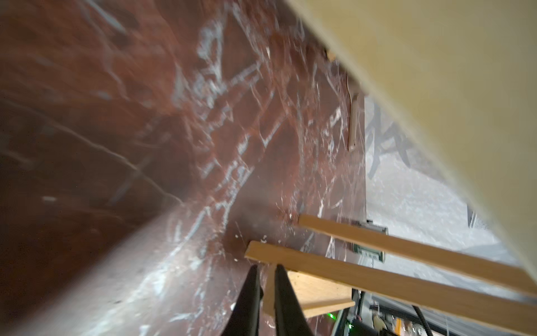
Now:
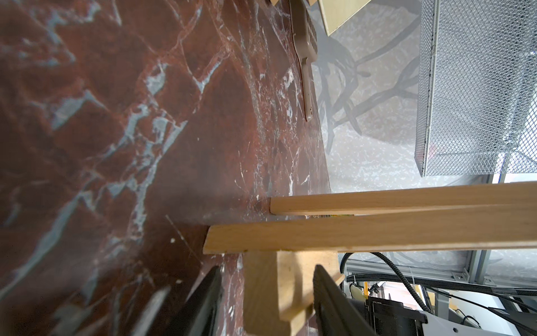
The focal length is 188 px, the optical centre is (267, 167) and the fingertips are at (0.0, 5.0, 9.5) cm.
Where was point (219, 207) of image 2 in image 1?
[263, 220]
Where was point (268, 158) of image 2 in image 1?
[304, 186]
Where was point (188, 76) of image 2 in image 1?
[259, 139]
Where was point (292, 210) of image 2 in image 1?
[311, 226]
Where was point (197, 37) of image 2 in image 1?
[268, 112]
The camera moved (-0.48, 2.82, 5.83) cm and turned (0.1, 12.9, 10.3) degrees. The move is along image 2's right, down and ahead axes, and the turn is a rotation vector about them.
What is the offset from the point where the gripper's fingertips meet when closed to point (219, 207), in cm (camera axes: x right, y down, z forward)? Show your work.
Same point in image 1: (263, 220)
Lens distortion: small, but non-square pixels can throw off triangulation
Depth by eye ~ 11.8 cm
Right of the camera ~ -3.0 cm
Down from the camera ~ 2.3 cm
From the fingertips = (right, down, depth) - fingertips = (-3.0, 2.3, 11.8) - (0.0, 5.0, 9.5) = (-3.0, -2.7, 2.3) cm
Is that point where the fingertips would close? no
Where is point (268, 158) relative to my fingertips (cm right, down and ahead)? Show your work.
Same point in image 1: (304, 186)
Lens distortion: small, but non-square pixels can throw off triangulation
Depth by eye ~ 18.6 cm
Right of the camera = (x - centre x) * depth / focal length = (268 - 267) * 18.6 / 188 = 0.1 cm
Down from the camera = (y - centre y) * depth / focal length = (158 - 167) * 18.6 / 188 = -0.9 cm
From the fingertips = (right, down, depth) - fingertips = (0.1, -0.9, 18.6) - (0.0, 5.0, 9.5) = (0.1, -5.9, 9.1) cm
Is that point where the fingertips would close? no
